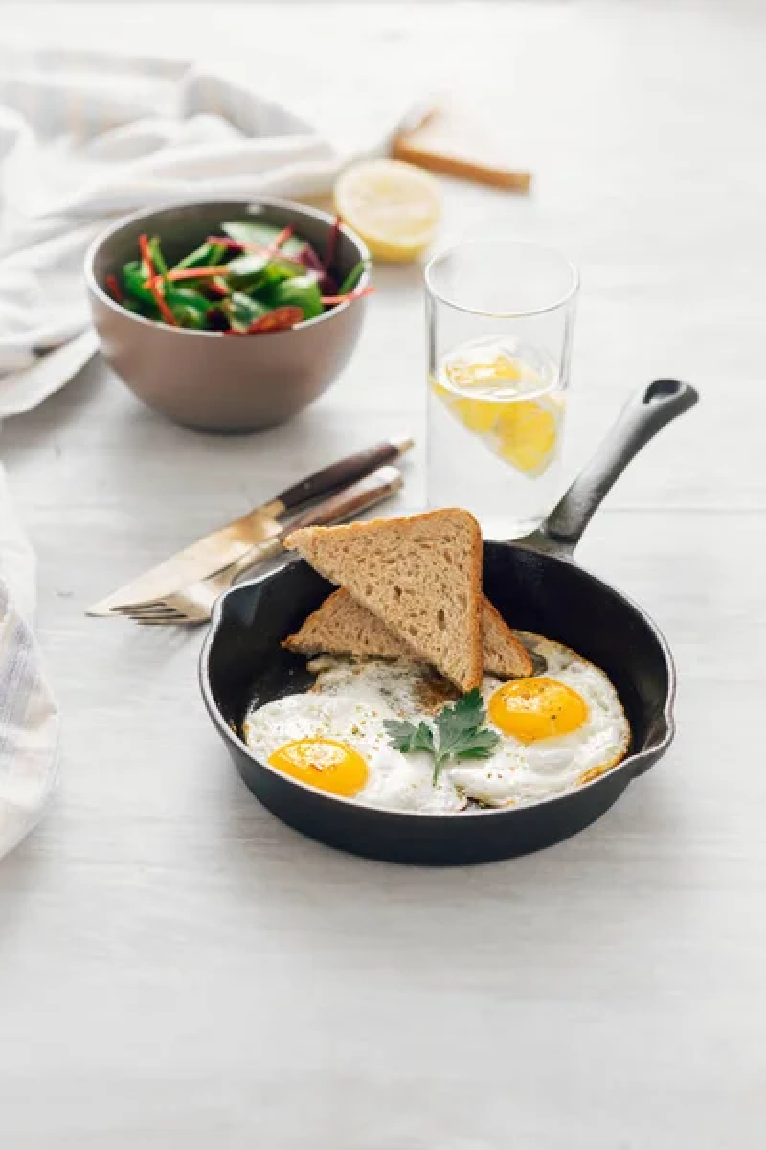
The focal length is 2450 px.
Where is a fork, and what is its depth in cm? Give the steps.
Position in the image: (272, 547)
Endpoints: (142, 623), (399, 474)
Size in the image = √((399 − 142)² + (623 − 474)²) = 297 px
Real size ≈ 14.0 cm
Distance = focal length × real size / size in the image = 2450 × 14.0 / 297 = 115.5 cm
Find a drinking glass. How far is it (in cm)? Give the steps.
Position in the image: (498, 378)
Endpoints: (495, 535), (502, 240)
Size in the image = √((502 − 495)² + (535 − 240)²) = 295 px
Real size ≈ 14.1 cm
Distance = focal length × real size / size in the image = 2450 × 14.1 / 295 = 117.1 cm
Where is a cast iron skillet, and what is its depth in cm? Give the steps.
Position in the image: (525, 606)
Endpoints: (246, 782), (694, 403)
Size in the image = √((694 − 246)² + (782 − 403)²) = 587 px
Real size ≈ 25.9 cm
Distance = focal length × real size / size in the image = 2450 × 25.9 / 587 = 108.1 cm
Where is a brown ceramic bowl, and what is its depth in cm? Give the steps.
Position in the image: (213, 355)
Endpoints: (89, 294), (349, 355)
Size in the image = √((349 − 89)² + (355 − 294)²) = 267 px
Real size ≈ 13.7 cm
Distance = focal length × real size / size in the image = 2450 × 13.7 / 267 = 125.7 cm
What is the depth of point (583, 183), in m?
1.566
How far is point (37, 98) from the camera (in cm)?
158.6
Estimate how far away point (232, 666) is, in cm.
108.2
